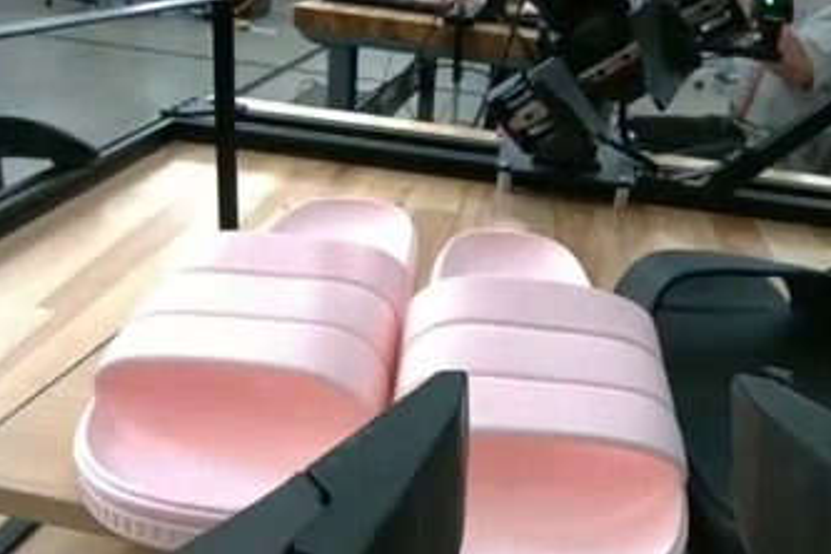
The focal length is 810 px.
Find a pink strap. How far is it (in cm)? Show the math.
Pixel: (470, 300)
Edge pixels: (409, 309), (648, 321)
Apparent span = sqrt((648 - 409)^2 + (321 - 309)^2) = 239 px
Real span: about 8.4 cm
Depth = focal length * real span / apparent span = 810 * 8.4 / 239 = 28.5 cm
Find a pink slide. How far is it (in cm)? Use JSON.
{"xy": [575, 457], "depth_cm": 23.4}
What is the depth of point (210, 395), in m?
0.256
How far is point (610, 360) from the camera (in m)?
0.259
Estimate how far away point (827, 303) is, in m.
0.337
